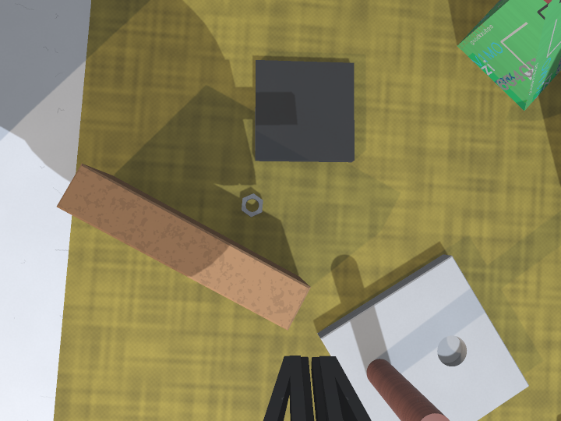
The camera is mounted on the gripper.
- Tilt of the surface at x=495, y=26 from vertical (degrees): 0 deg
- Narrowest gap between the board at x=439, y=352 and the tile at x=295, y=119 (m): 0.062 m
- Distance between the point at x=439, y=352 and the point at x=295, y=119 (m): 0.130 m
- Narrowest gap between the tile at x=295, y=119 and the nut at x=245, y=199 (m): 0.016 m
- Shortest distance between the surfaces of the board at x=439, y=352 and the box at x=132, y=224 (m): 0.020 m
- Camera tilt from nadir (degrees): 5 deg
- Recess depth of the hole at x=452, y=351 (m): 0.005 m
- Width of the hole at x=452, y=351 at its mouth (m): 0.014 m
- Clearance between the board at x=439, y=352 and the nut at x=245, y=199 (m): 0.063 m
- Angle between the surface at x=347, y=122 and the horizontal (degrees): 0 deg
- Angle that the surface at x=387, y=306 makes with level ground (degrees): 0 deg
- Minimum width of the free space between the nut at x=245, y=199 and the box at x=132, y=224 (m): 0.014 m
